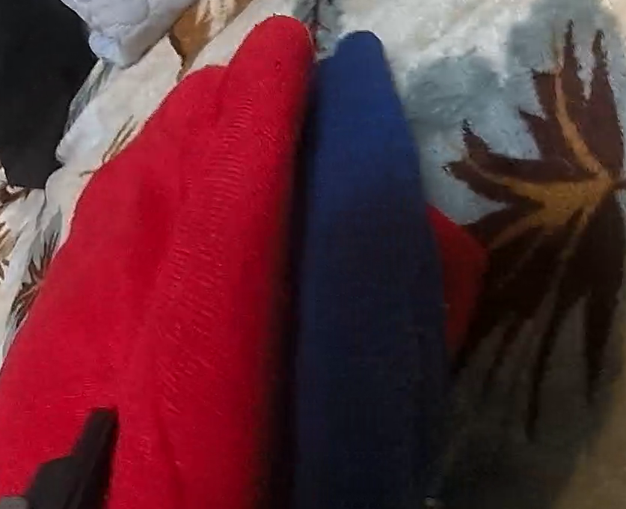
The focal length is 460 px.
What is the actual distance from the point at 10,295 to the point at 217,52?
36.8 centimetres

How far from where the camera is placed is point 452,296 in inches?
4.23

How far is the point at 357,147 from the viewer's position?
108mm

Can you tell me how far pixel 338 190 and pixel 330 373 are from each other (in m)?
0.041

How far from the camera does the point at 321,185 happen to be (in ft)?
0.339

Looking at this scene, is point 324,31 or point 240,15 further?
point 240,15

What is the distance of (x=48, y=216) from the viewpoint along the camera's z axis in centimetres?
37.3

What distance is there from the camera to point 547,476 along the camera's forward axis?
83 mm

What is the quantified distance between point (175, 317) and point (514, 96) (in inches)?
4.19

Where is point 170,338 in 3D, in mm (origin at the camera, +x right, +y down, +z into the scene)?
(-25, 15, 79)

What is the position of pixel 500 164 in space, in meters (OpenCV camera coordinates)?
(0.051, -0.025, 0.116)

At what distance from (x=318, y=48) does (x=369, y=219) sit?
11.8 centimetres

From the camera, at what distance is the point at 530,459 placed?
8.7 centimetres

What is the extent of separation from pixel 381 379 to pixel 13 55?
20.18 inches

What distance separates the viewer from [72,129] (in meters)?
0.382

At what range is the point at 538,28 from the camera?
11.2 centimetres

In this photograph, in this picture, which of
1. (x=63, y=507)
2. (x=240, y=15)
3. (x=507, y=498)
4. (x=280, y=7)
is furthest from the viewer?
(x=240, y=15)

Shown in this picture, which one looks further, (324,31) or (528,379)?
(324,31)

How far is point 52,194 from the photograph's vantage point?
15.15 inches

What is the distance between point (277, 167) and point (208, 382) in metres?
0.048

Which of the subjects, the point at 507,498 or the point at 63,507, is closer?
the point at 63,507

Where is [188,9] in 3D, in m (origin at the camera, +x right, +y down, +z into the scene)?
(-0.074, -0.166, 0.269)

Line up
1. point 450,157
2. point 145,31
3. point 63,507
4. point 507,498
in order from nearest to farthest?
point 63,507 → point 507,498 → point 450,157 → point 145,31
